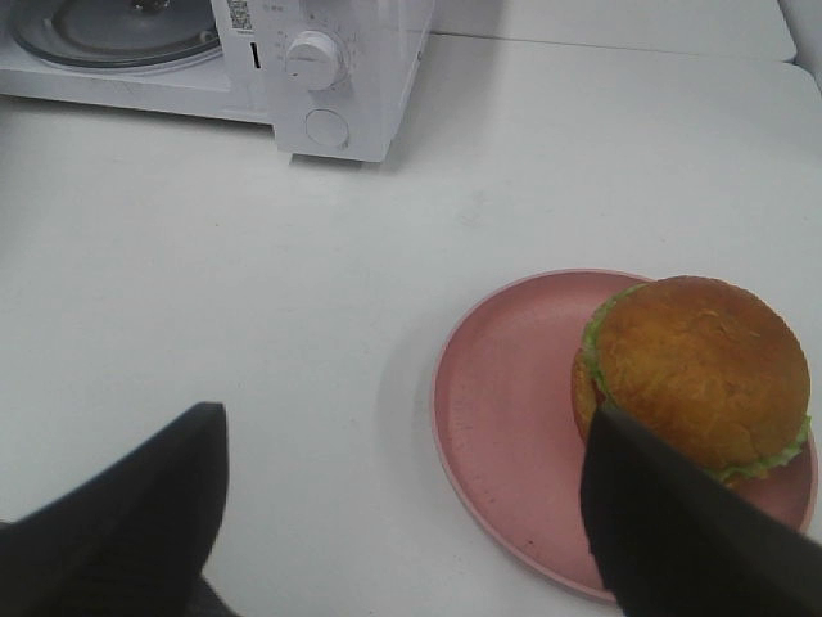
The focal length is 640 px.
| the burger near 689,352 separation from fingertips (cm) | 20.4 |
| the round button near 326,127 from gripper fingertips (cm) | 41.4 |
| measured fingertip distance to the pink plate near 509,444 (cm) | 26.2 |
